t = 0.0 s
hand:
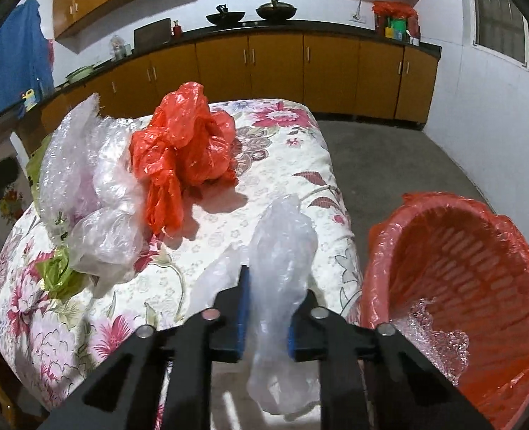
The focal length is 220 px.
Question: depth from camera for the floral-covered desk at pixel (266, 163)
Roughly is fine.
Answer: Approx. 239 mm

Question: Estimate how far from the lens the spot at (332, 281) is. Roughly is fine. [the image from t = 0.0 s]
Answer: Approx. 138 mm

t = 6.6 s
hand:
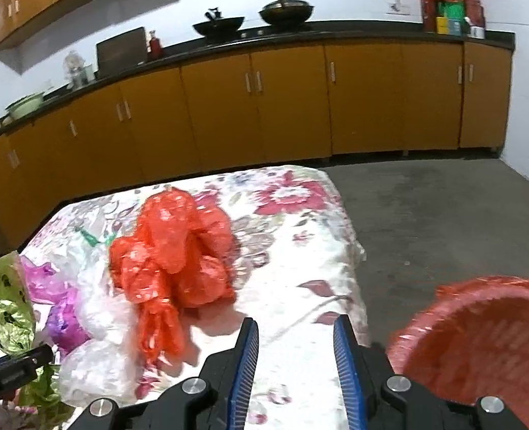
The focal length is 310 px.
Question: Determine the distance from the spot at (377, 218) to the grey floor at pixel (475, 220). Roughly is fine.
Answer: Approx. 447 mm

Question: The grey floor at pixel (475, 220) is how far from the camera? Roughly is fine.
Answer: Approx. 1110 mm

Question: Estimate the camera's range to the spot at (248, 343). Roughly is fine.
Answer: Approx. 101 mm

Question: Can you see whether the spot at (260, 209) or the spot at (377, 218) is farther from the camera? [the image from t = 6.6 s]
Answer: The spot at (377, 218)

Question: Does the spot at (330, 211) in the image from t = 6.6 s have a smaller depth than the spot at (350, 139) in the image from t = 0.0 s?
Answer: Yes

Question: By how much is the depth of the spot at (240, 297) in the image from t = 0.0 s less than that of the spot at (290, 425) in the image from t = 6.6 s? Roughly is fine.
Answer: 79 mm

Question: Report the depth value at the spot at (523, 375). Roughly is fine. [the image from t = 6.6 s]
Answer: Approx. 219 mm

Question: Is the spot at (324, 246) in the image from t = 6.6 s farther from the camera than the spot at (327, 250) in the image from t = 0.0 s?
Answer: Yes

